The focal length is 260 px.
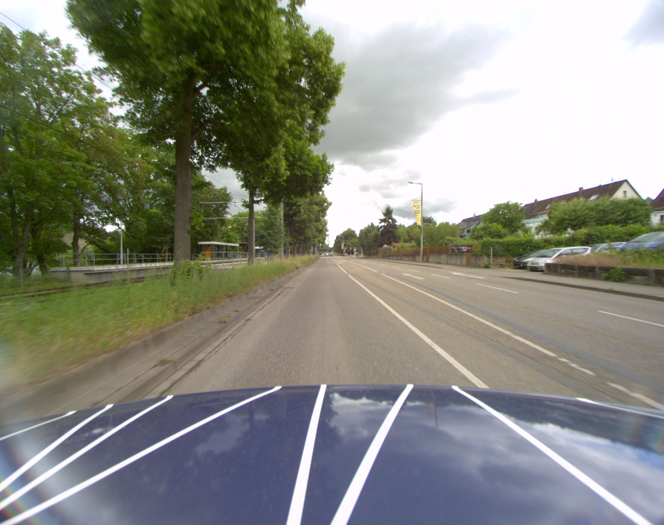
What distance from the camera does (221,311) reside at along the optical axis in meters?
6.12

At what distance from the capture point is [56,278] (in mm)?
15216

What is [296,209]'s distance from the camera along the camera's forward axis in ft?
97.7

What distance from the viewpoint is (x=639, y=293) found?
911 centimetres

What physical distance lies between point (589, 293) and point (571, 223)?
20.7 metres

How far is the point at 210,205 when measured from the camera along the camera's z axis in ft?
109

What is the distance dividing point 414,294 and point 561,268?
402 inches

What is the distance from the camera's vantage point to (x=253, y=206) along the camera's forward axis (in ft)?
52.0

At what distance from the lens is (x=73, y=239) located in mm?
18830

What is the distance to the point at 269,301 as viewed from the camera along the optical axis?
30.5 ft

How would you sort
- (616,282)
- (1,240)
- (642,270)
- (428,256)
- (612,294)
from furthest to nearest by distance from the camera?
(428,256), (1,240), (616,282), (642,270), (612,294)

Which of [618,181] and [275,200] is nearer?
[275,200]

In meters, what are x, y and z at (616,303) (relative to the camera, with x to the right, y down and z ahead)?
(8.77, 1.24, 8.23)

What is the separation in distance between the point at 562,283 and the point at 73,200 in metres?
28.5

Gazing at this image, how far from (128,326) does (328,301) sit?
6.28 m

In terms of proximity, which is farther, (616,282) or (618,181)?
(618,181)

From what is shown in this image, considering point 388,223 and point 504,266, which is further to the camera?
point 388,223

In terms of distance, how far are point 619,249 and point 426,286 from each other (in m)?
9.71

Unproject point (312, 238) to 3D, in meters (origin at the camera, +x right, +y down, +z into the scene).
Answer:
(-4.03, -4.82, 50.50)

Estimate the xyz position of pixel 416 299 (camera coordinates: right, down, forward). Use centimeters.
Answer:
(293, 128, 911)

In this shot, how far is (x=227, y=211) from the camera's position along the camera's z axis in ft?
127

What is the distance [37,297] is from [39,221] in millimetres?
16291

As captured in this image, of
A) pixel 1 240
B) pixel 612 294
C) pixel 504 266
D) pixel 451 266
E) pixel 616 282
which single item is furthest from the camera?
pixel 451 266
